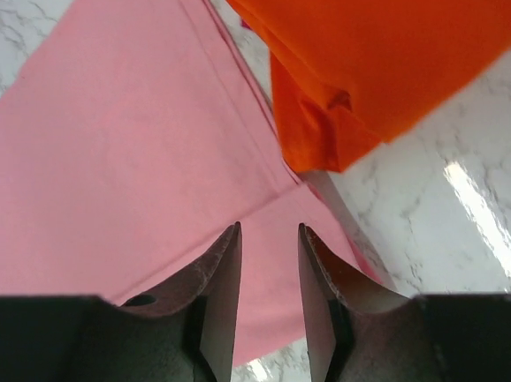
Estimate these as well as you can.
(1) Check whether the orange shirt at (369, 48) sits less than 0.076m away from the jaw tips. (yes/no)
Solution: no
